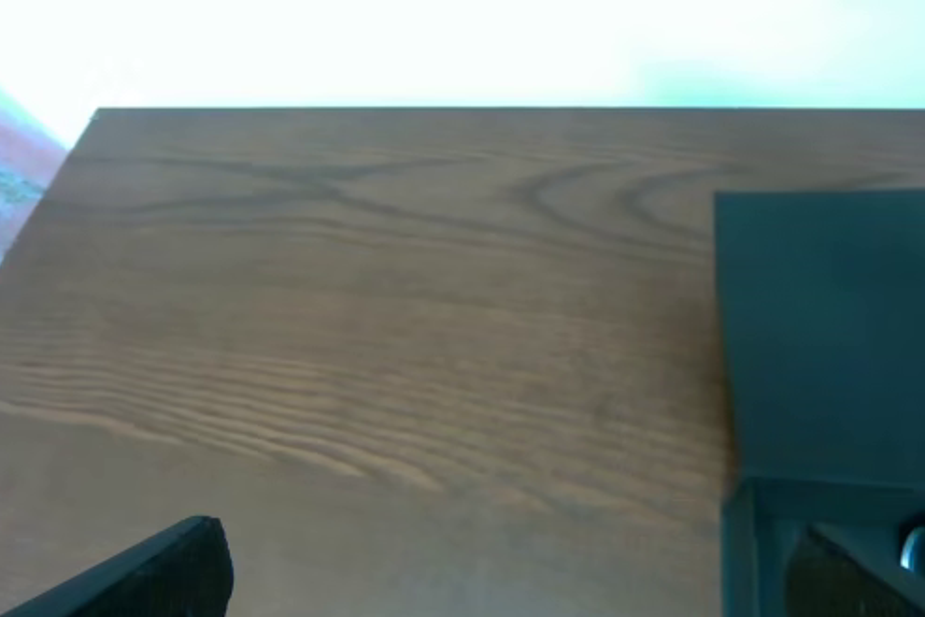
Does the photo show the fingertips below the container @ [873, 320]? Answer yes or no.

yes

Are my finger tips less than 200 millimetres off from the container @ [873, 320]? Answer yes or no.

no

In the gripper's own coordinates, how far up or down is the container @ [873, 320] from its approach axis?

89 millimetres down

